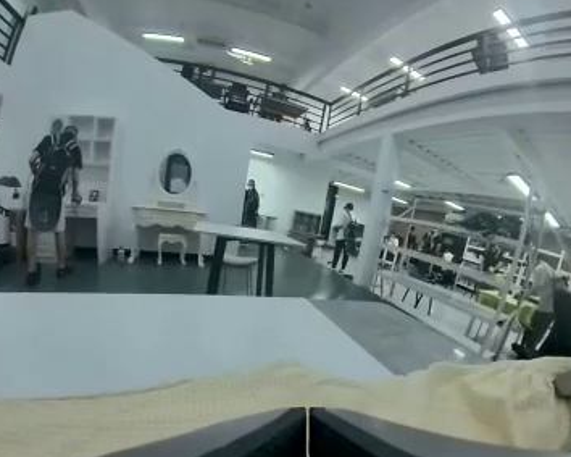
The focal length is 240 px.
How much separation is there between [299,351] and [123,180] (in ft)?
12.242

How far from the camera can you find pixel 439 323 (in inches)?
115.10

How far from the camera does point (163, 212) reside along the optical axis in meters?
3.147

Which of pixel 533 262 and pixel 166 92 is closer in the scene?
pixel 533 262

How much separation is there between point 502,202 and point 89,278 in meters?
4.382

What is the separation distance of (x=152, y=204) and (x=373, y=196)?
3.215 meters

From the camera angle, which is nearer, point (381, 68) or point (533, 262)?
point (533, 262)

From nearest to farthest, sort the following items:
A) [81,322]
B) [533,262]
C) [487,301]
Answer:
1. [81,322]
2. [533,262]
3. [487,301]

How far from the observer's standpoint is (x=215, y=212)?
371.0 cm

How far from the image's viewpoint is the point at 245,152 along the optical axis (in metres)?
3.863

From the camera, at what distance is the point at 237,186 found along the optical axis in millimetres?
3832

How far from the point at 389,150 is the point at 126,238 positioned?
12.989 ft

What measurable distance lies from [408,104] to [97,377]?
3.843m

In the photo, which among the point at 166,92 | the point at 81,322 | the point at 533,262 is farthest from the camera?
the point at 166,92

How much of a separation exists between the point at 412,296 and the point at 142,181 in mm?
4807

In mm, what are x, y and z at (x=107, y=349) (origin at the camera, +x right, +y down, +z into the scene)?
(-239, 145, 257)

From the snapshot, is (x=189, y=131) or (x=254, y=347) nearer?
(x=254, y=347)

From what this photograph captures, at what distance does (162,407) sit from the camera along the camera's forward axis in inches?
7.34

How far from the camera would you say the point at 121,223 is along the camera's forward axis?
318.2 cm

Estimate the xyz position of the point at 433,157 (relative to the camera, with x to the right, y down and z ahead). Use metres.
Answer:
(2.688, -1.431, 4.155)

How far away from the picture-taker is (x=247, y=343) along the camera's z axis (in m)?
0.336

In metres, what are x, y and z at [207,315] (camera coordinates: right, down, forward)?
(-0.141, 0.149, 0.403)

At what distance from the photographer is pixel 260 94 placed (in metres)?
5.528
